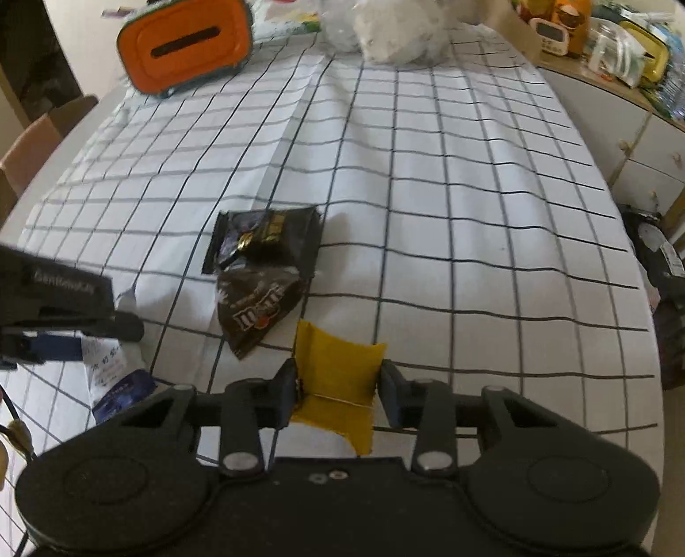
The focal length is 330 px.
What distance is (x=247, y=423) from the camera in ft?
0.225

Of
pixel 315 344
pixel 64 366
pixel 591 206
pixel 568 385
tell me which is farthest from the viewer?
pixel 591 206

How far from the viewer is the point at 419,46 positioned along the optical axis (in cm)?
34.9

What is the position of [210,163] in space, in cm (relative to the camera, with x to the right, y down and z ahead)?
(-12.8, -11.3, 28.8)

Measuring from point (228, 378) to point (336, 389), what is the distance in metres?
0.088

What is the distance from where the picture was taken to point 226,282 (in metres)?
0.180

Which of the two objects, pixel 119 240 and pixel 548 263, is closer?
pixel 548 263

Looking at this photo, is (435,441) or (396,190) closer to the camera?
(435,441)

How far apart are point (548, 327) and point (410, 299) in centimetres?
9.8

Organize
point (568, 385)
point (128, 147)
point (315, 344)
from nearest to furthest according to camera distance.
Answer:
point (315, 344), point (568, 385), point (128, 147)

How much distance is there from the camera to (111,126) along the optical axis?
36.9cm

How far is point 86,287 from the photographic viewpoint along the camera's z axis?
0.121 meters

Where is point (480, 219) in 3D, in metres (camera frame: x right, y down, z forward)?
(0.106, -0.046, 0.236)

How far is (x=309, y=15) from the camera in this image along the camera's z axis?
1.627ft

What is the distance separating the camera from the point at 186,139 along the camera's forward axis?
31.8cm

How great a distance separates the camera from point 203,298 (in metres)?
0.213

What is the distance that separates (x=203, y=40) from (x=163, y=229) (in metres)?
0.301

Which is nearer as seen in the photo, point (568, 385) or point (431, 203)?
point (568, 385)

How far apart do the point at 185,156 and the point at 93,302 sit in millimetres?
227

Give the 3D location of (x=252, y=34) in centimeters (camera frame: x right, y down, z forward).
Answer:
(-12.4, -34.2, 35.4)

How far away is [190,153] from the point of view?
11.91 inches

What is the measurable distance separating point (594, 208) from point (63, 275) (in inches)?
15.48
